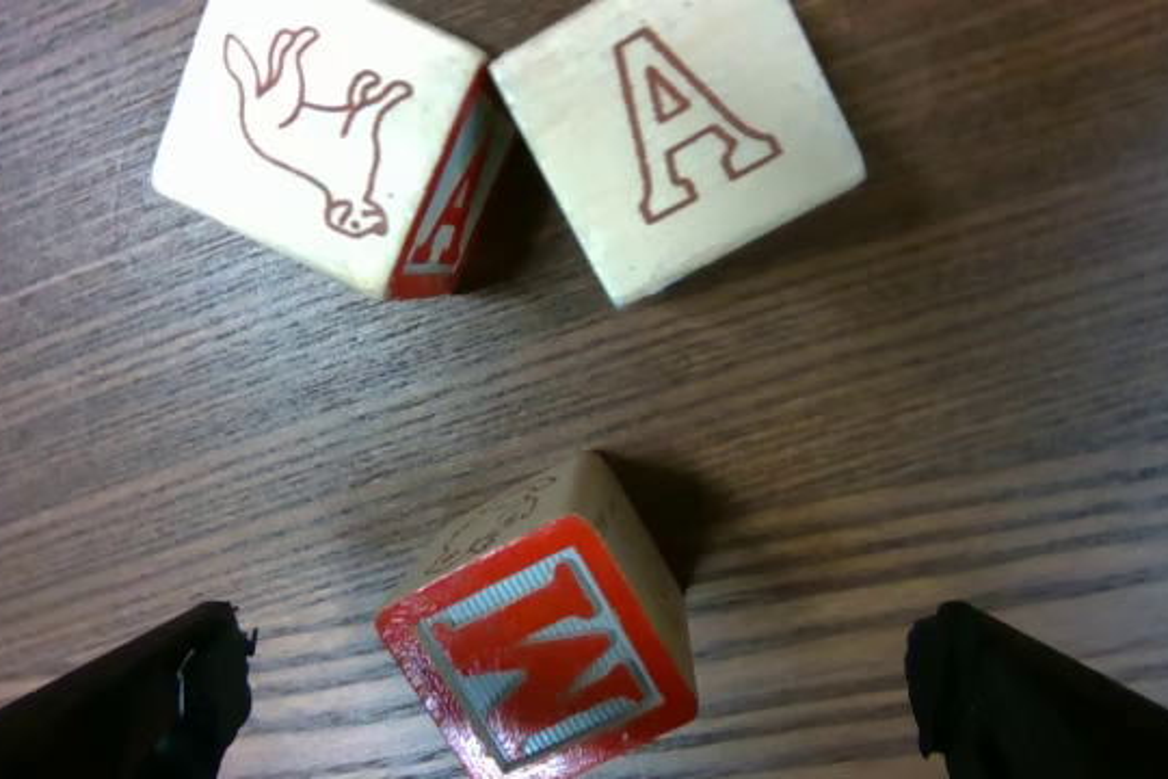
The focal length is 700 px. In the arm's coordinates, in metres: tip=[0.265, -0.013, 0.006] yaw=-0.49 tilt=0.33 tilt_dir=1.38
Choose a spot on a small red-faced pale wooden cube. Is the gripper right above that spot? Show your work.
Small red-faced pale wooden cube: at (535, 613)
Spot straight below the gripper: (584, 640)
Gap right in the image ~ -0.005 m
Gap up in the image ~ 0.009 m
Image right, in the arm's axes = (cos(yaw), sin(yaw)) = (cos(-0.49), sin(-0.49)) = (0.882, -0.471)
Image up, in the arm's axes = (-sin(yaw), cos(yaw)) = (0.471, 0.882)
Move = gap right * image right + gap up * image up = -0.005 * (0.882, -0.471) + 0.009 * (0.471, 0.882) = (0.000, 0.010) m
New position = tip + move = (0.265, -0.013) + (0.000, 0.010) = (0.265, -0.003) m
Distance to move = sqrt(0.000**2 + 0.010**2) = 0.010 m
Lined up (within 0.02 m)? 0.010 < 0.02, so yes
